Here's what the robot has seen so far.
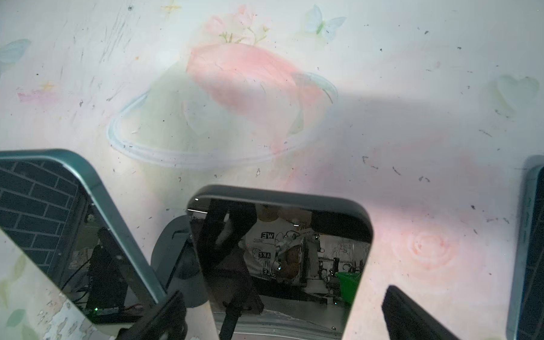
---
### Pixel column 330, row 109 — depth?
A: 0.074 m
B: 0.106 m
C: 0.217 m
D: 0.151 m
C

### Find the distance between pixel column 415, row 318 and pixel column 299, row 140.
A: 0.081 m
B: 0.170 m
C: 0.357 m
B

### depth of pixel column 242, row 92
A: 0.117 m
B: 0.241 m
B

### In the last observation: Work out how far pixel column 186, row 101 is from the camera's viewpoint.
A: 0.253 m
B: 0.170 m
A

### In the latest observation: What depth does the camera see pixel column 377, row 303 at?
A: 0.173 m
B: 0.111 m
A

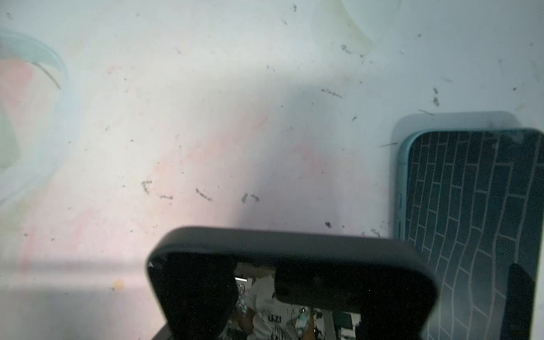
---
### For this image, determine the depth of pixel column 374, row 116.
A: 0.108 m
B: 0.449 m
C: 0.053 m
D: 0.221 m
A

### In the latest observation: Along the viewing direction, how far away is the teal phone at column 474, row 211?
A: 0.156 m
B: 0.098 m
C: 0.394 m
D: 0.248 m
B

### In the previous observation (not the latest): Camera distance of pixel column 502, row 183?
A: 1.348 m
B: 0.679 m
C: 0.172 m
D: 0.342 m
C

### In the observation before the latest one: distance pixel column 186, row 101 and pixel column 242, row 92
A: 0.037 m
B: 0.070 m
B

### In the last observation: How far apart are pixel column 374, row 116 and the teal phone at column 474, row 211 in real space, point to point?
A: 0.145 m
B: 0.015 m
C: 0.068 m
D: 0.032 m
C

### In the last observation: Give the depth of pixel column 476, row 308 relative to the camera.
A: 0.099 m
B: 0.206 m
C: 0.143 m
A

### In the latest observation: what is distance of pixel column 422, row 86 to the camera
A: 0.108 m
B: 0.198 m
A

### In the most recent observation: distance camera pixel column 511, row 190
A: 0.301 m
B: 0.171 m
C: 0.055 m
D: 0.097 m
D

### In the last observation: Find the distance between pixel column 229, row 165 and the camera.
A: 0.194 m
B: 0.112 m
B

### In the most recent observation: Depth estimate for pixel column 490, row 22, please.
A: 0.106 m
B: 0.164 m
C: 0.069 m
A

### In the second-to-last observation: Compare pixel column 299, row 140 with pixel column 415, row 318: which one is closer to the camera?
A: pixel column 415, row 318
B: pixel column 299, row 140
A

